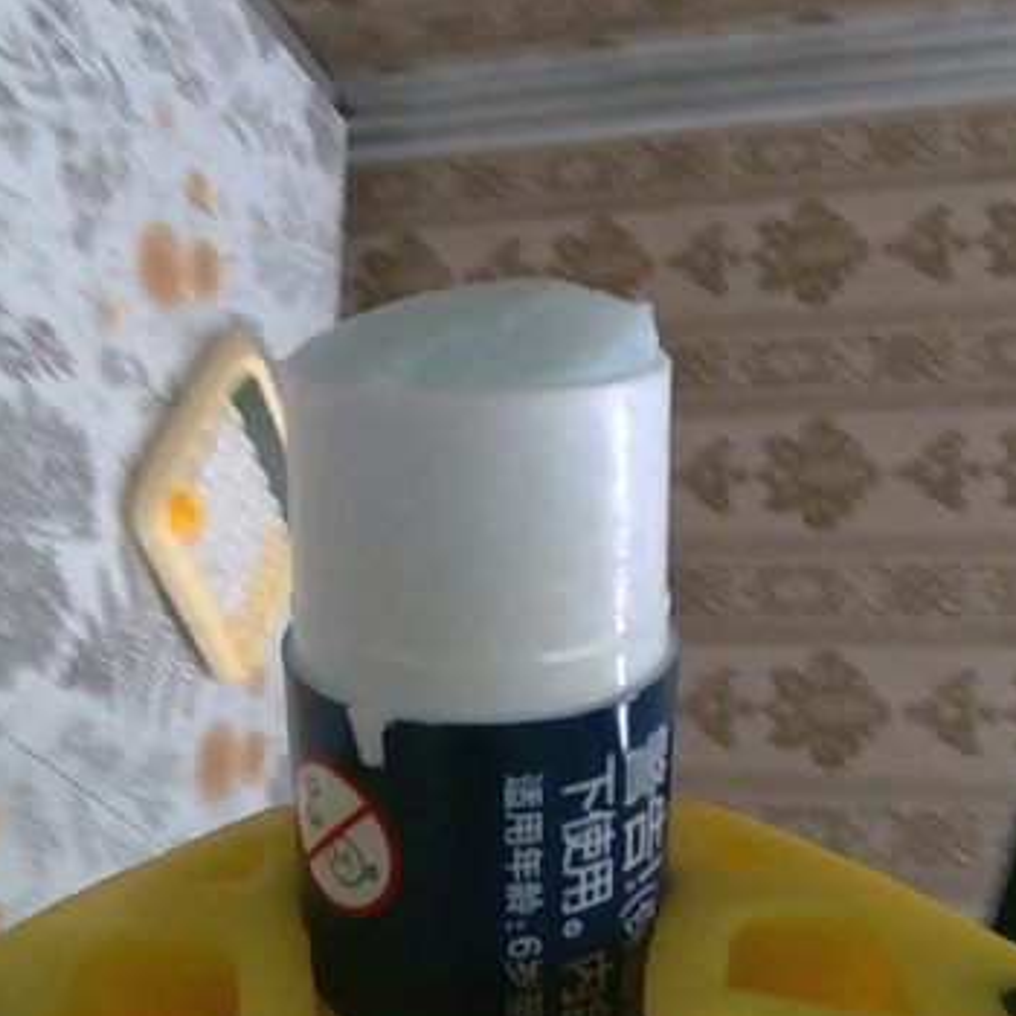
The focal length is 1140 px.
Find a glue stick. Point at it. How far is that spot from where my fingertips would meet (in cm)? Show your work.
Where the fingertips would meet: pixel (481, 868), depth ≈ 9.4 cm
Glue stick: pixel (480, 431), depth ≈ 6.0 cm
Forward = object depth − fingertip depth = 6.0 − 9.4 = -3.4 cm
Right of the fingertips ≈ -0.1 cm
Down from the fingertips ≈ -3.6 cm
Total distance = √(forward² + right² + down²) = √((-3.4)² + (-0.1)² + (-3.6)²) = 5.0 cm
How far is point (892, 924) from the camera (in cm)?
6.9
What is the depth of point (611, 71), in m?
0.742
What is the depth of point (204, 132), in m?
0.555
